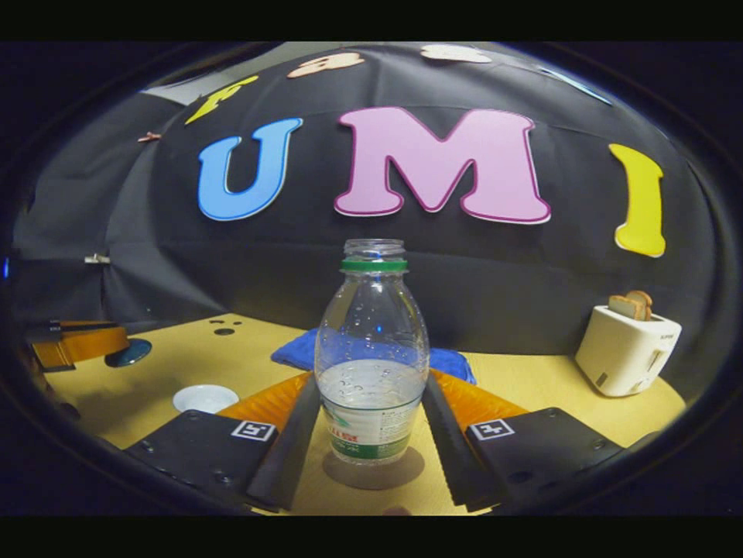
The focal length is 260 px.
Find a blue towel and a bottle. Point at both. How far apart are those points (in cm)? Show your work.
Blue towel: pixel (296, 355), depth: about 49.8 cm
Bottle: pixel (371, 342), depth: about 11.3 cm
Offset in the image plane: about 17.3 cm
Depth offset = 49.8 - 11.3 = 38.5 cm
Total distance = sqrt(offset in the image plane^2 + depth offset^2) = sqrt(17.3^2 + 38.5^2) = 42.2 cm
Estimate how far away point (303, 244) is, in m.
0.588
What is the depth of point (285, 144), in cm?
49.4
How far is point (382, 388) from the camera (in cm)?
11.3
